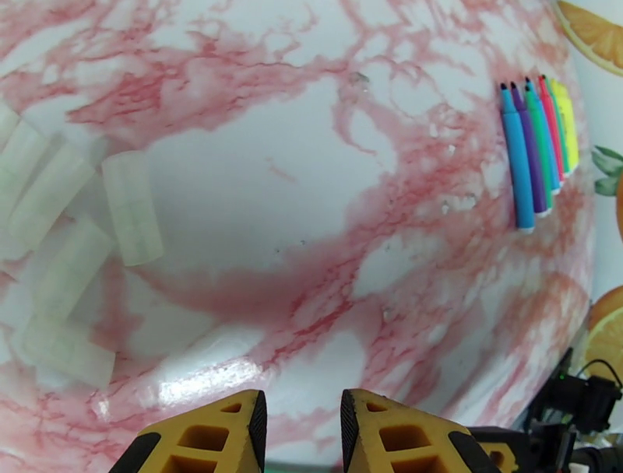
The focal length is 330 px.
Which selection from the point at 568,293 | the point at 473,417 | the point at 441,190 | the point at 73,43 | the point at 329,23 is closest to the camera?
the point at 73,43

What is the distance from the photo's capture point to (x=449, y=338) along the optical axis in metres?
0.192

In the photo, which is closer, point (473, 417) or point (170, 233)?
point (170, 233)

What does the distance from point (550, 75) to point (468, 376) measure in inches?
15.23

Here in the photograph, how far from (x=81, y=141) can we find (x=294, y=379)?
0.130 m

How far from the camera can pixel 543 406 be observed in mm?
351

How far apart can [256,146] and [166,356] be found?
87 mm

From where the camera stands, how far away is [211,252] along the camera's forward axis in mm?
117

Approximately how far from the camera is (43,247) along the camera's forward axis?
0.086 m

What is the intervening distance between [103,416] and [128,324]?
0.146 ft

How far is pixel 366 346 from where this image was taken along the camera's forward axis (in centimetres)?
15.7

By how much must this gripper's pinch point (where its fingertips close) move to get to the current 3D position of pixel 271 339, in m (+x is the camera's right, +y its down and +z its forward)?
(-0.016, -0.008, 0.042)

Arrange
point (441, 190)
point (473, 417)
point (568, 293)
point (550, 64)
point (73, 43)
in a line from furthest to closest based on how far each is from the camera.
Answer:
point (568, 293)
point (550, 64)
point (473, 417)
point (441, 190)
point (73, 43)

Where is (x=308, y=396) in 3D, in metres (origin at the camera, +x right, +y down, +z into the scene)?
(0.002, 0.073, 0.143)

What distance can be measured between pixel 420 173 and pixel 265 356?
11.9cm

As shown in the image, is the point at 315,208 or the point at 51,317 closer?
the point at 51,317

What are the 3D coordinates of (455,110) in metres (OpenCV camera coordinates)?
(0.094, -0.082, 0.179)

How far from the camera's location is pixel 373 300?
0.512ft

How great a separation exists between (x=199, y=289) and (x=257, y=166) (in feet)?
0.166

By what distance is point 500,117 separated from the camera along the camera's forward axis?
210 mm

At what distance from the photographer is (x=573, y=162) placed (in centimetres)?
29.6

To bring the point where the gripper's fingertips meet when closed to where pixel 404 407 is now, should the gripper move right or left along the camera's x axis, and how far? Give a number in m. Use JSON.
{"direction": "right", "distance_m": 0.023}

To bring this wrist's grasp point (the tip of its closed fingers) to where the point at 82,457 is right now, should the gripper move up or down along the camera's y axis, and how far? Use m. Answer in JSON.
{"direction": "down", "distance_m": 0.047}

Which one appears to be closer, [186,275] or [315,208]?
[186,275]

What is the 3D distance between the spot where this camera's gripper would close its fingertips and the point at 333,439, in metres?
0.088

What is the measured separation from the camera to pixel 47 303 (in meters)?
0.087

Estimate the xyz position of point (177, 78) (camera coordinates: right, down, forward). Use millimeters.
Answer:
(-47, -60, 104)
